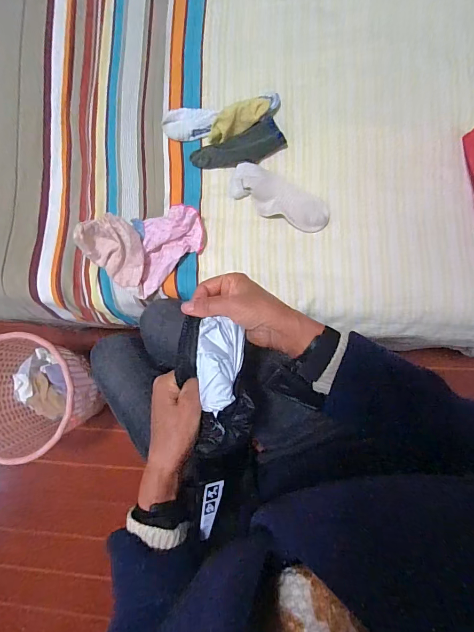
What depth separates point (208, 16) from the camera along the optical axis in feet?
1.961

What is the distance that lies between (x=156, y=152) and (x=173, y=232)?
167 mm

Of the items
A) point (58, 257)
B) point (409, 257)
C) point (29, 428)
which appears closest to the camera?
point (409, 257)

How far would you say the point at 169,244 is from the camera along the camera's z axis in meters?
0.553

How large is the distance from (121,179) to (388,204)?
0.451 metres

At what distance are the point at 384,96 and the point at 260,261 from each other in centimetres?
32.3

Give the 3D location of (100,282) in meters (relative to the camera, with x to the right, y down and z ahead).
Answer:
(-0.232, -0.057, 0.590)

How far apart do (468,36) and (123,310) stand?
699 millimetres

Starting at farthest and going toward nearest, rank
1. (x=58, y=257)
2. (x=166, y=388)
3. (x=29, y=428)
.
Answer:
(x=29, y=428)
(x=58, y=257)
(x=166, y=388)

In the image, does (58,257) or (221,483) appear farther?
(58,257)

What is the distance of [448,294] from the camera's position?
20.62 inches

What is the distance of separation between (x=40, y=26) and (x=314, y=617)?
900 mm

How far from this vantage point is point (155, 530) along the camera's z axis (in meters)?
0.314

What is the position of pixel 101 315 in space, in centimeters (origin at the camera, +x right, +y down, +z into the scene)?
(-24.0, -0.2, 61.6)

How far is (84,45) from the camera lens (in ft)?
2.026

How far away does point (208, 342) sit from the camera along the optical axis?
0.368 meters

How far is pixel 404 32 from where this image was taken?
21.78 inches

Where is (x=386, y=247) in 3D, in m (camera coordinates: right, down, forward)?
(0.230, -0.105, 0.543)

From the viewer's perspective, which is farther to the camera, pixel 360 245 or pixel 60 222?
pixel 60 222

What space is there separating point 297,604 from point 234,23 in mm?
775

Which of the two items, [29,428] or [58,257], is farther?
[29,428]

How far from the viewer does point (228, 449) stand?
36.9 cm

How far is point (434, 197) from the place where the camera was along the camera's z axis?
54.6 centimetres
